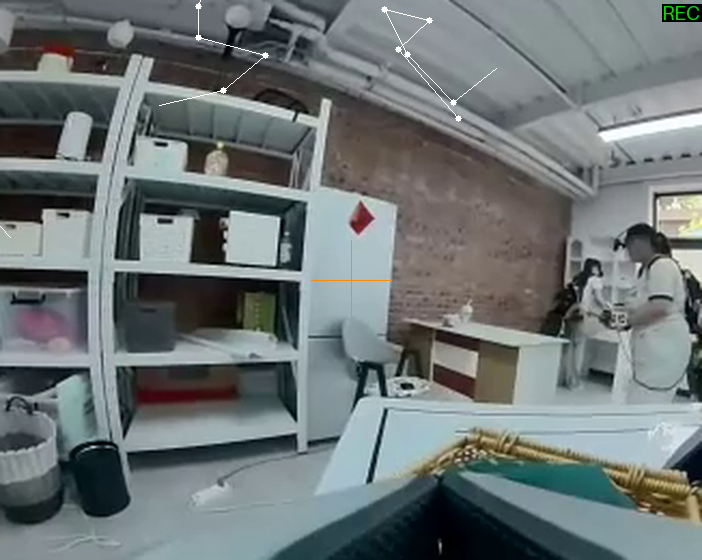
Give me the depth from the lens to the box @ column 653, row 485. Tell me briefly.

0.12 metres.

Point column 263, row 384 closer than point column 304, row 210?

no

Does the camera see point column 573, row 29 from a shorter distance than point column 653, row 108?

yes

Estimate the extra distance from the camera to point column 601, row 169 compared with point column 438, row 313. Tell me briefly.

About 0.56 metres.

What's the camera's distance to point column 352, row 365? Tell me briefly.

1.95 metres.

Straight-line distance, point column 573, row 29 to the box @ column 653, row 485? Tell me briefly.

approx 2.74 metres

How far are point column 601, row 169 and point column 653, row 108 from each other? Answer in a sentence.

It's about 1.65 metres.

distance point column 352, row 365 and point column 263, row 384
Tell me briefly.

Roughly 0.71 metres.

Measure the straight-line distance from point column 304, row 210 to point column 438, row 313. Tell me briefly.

Roughly 1.71 metres in a straight line.

